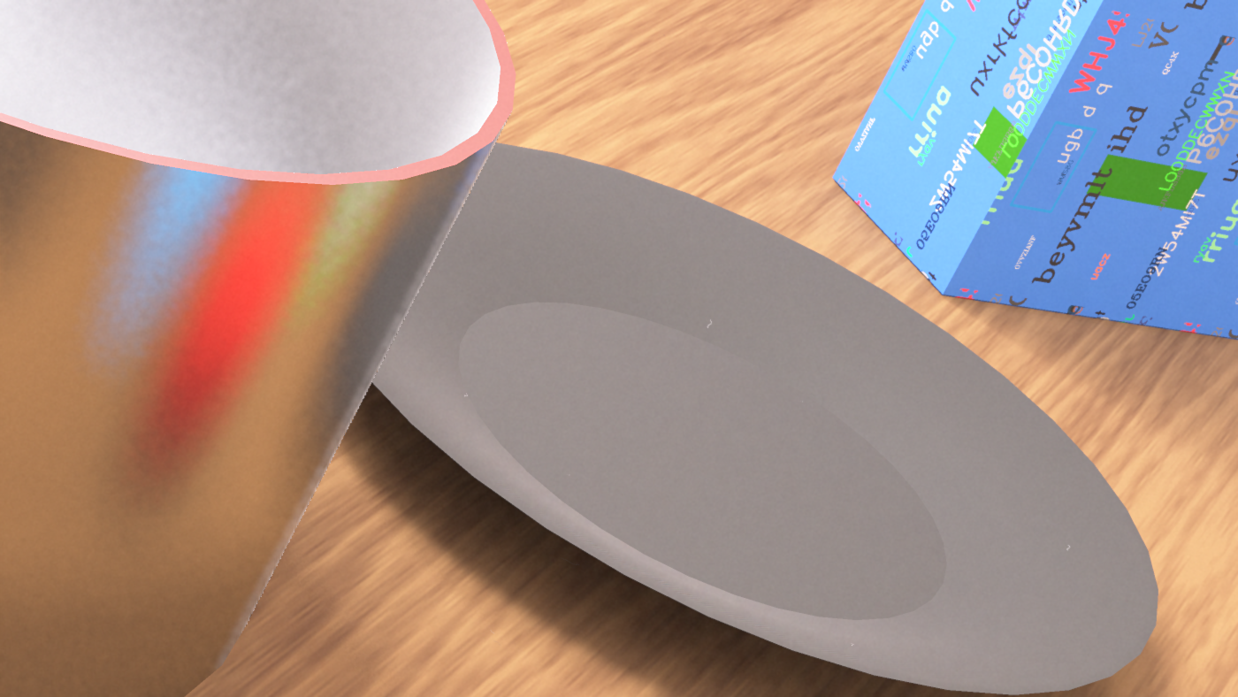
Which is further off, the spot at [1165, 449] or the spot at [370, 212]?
spot at [1165, 449]
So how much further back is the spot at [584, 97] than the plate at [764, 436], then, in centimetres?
14.6
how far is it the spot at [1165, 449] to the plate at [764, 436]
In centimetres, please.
15.5
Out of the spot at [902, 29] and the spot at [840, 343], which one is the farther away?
spot at [902, 29]
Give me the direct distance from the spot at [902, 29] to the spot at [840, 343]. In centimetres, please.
28.7
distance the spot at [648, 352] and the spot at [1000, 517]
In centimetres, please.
8.9
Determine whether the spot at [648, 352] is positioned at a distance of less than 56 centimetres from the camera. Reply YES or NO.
NO
